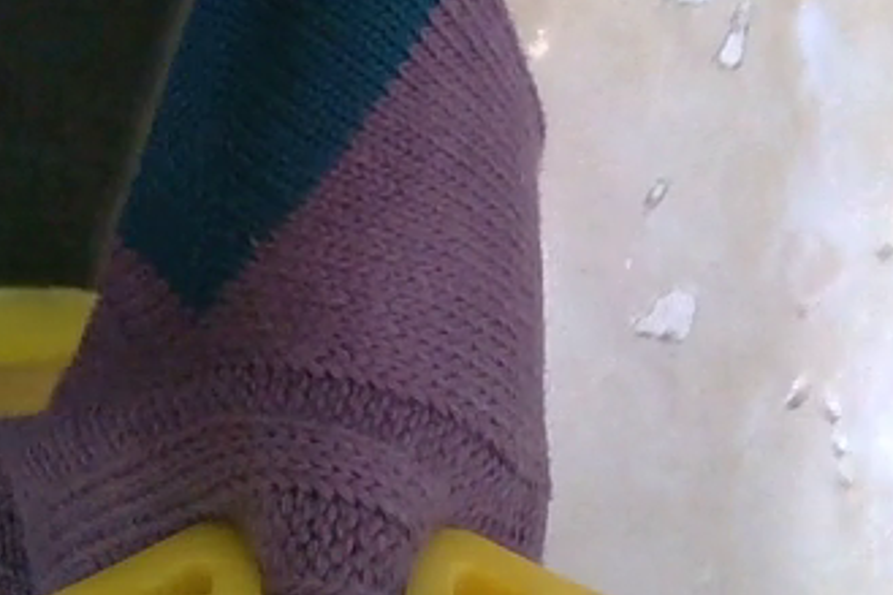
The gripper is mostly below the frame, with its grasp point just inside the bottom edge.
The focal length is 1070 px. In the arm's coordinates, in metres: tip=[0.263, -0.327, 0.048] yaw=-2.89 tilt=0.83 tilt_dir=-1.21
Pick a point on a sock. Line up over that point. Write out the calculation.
Sock: at (316, 330)
Spot straight below the gripper: (333, 592)
Error right in the picture ~ -0.001 m
Error up in the picture ~ 0.023 m
Picture right, in the arm's axes = (cos(yaw), sin(yaw)) = (cos(-2.89), sin(-2.89)) = (-0.969, -0.249)
Picture up, in the arm's axes = (-sin(yaw), cos(yaw)) = (0.249, -0.969)
Move = error right * picture right + error up * picture up = -0.001 * (-0.969, -0.249) + 0.023 * (0.249, -0.969) = (0.007, -0.022) m
Target = tip + move = (0.263, -0.327) + (0.007, -0.022) = (0.270, -0.349) m
Length of the move = sqrt(0.007**2 + (-0.022)**2) = 0.023 m
Lined up to begin with (within 0.02 m)? 0.023 >= 0.02, so no
